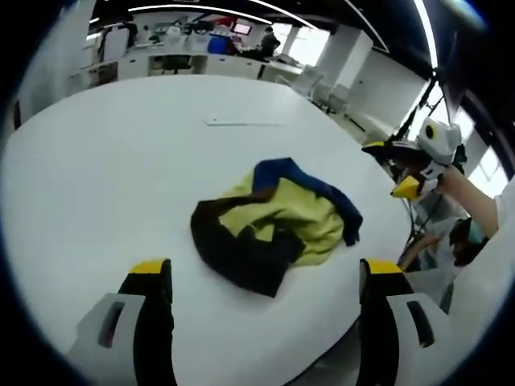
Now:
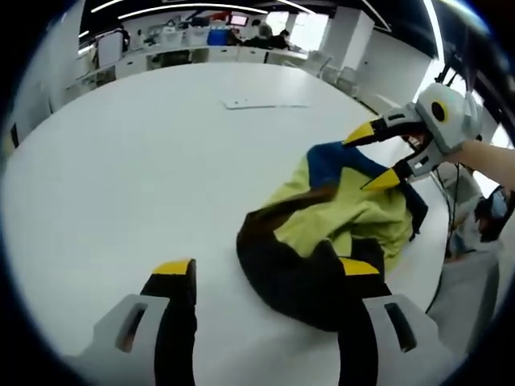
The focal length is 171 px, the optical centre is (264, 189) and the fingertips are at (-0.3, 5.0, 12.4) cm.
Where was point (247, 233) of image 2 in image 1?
[198, 215]
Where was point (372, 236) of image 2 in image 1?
[291, 230]
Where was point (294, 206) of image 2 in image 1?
[235, 202]
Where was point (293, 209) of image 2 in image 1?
[234, 204]
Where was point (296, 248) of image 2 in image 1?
[231, 230]
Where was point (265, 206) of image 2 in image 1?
[215, 199]
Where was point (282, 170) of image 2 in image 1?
[236, 176]
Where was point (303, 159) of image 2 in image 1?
[252, 169]
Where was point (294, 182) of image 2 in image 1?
[241, 186]
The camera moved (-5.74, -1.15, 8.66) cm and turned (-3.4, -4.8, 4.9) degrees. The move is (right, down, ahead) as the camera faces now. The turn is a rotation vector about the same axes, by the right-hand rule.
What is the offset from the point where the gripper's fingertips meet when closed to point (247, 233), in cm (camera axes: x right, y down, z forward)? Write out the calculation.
Same point in image 1: (198, 215)
Lens distortion: too large to triangulate
Depth ≈ 15.5 cm
Right of the camera ≈ -1.6 cm
Down from the camera ≈ 4.2 cm
Offset = (right, down, depth) - fingertips = (-1.6, 4.2, 15.5) - (-0.3, 5.0, 12.4) = (-1.3, -0.8, 3.1) cm
If I closed now, would that point be between the fingertips? no
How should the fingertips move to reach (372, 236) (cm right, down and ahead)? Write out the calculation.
Same point in image 1: (291, 230)
Lens distortion: too large to triangulate
Depth ≈ 17.1 cm
Right of the camera ≈ 13.0 cm
Down from the camera ≈ 5.7 cm
Offset = (right, down, depth) - fingertips = (13.0, 5.7, 17.1) - (-0.3, 5.0, 12.4) = (13.3, 0.7, 4.7) cm
If I closed now, would that point be between the fingertips? no
